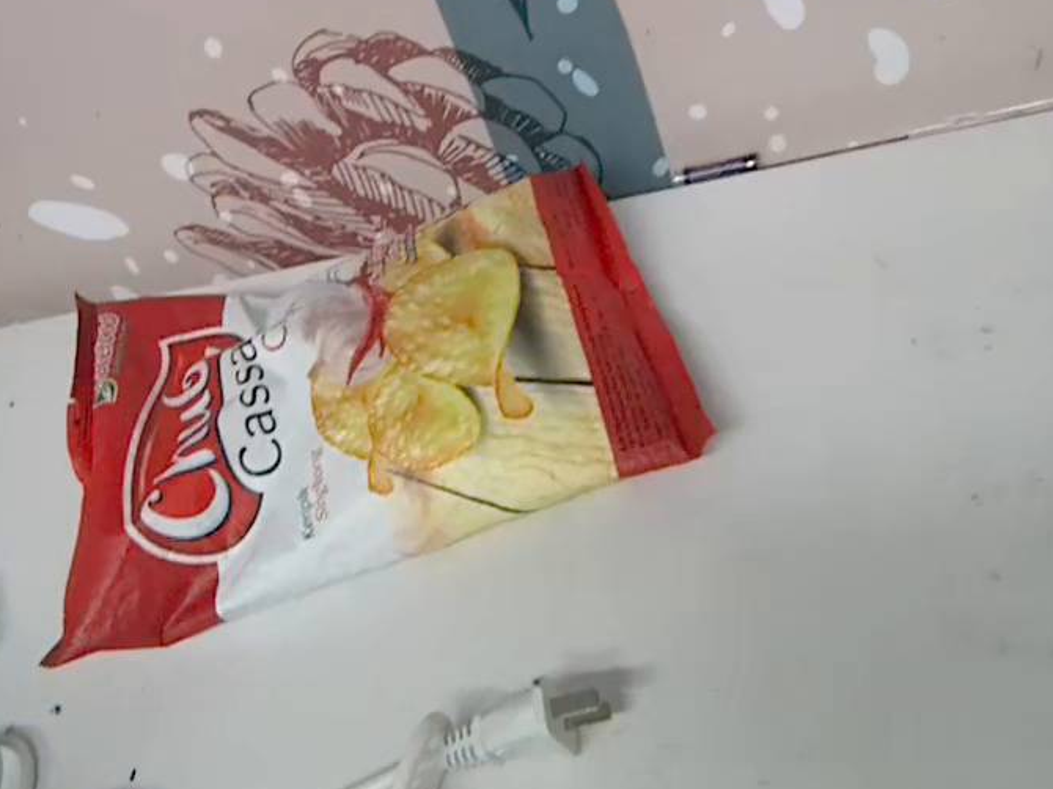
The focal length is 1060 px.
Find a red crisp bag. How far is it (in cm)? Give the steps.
Pixel: (316, 422)
Edges: (84, 487), (644, 289)
Span in pixels = √((644 - 84)² + (487 - 289)²) = 594 px
True span ≈ 26.0 cm
Depth = focal length × true span / span in pixels = 1060 × 26.0 / 594 = 46.4 cm
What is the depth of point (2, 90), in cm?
61.4
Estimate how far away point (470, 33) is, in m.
0.54
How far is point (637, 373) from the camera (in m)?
0.43
